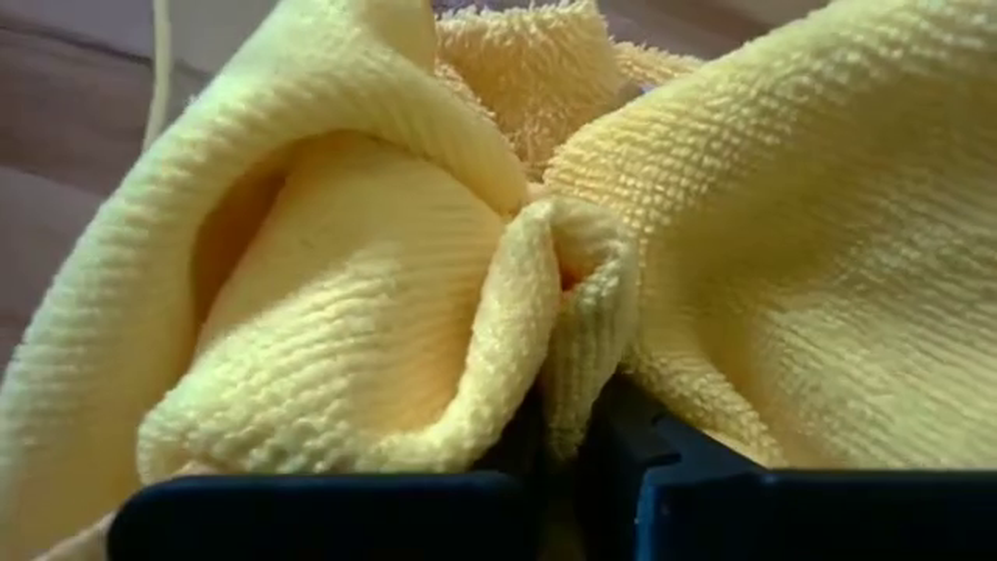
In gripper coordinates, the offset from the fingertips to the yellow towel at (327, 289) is 3.5 cm left, 3.1 cm up and 3.2 cm back.
